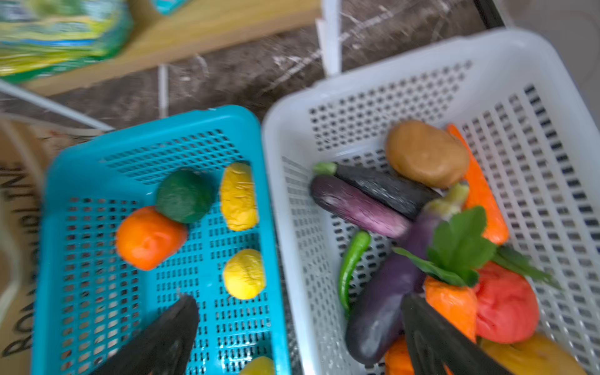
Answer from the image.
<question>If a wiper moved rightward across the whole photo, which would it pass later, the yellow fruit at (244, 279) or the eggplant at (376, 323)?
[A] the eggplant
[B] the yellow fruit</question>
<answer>A</answer>
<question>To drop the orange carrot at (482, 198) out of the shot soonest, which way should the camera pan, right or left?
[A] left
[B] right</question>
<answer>A</answer>
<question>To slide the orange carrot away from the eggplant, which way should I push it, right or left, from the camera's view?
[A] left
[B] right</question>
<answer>B</answer>
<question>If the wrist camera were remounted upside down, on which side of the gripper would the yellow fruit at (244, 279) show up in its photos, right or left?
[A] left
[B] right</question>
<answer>B</answer>
